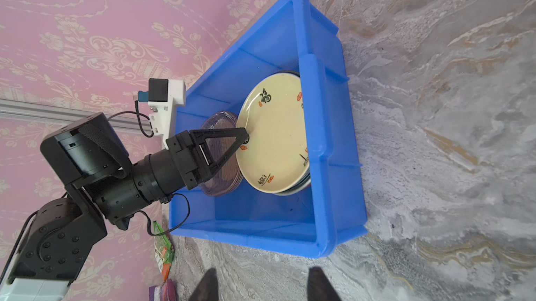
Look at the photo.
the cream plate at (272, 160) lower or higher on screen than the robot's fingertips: higher
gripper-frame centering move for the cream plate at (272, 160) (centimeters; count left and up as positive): (-1.9, -7.8)
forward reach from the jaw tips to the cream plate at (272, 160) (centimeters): 22.8
